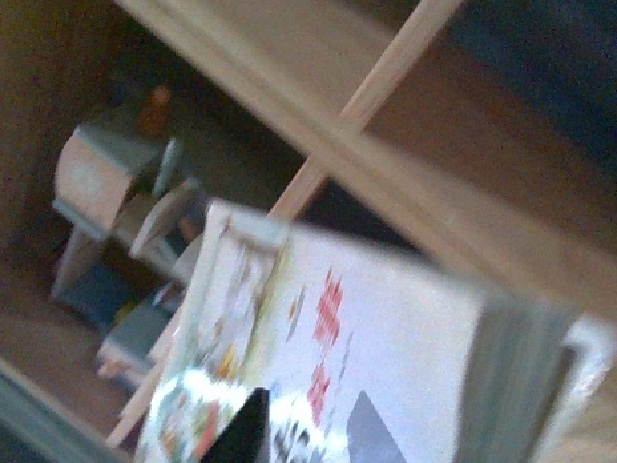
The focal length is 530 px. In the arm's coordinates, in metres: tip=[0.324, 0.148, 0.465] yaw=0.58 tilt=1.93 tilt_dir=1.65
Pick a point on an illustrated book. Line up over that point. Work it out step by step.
Illustrated book: at (311, 349)
Spot straight below the gripper: (353, 419)
Gap right in the image ≈ 0.005 m (as if seen from straight overhead; perspective puts the point's pixel left of the landing spot)
Gap up in the image ≈ 0.022 m
Image right, in the arm's axes = (cos(yaw), sin(yaw)) = (cos(0.58), sin(0.58)) = (0.836, 0.548)
Image up, in the arm's axes = (-sin(yaw), cos(yaw)) = (-0.548, 0.836)
Move = gap right × image right + gap up × image up = 0.005 × (0.836, 0.548) + 0.022 × (-0.548, 0.836) = (-0.008, 0.021) m
New position = tip + move = (0.324, 0.148) + (-0.008, 0.021) = (0.316, 0.169) m
Length of the move = √((-0.008)² + 0.021²) = 0.022 m
Lined up to begin with (within 0.02 m)? 0.022 ≥ 0.02, so no
